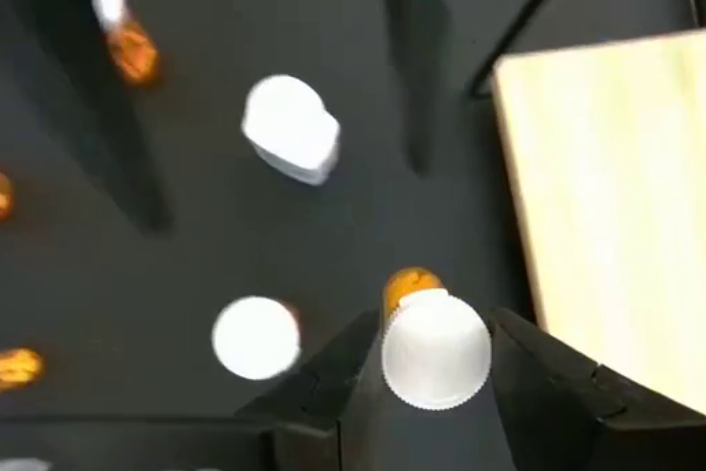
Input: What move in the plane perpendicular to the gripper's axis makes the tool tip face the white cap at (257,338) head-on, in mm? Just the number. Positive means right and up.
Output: (-85, -78)
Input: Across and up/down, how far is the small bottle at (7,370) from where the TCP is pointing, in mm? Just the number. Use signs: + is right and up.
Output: (-244, -108)
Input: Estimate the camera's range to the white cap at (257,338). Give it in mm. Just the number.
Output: 249
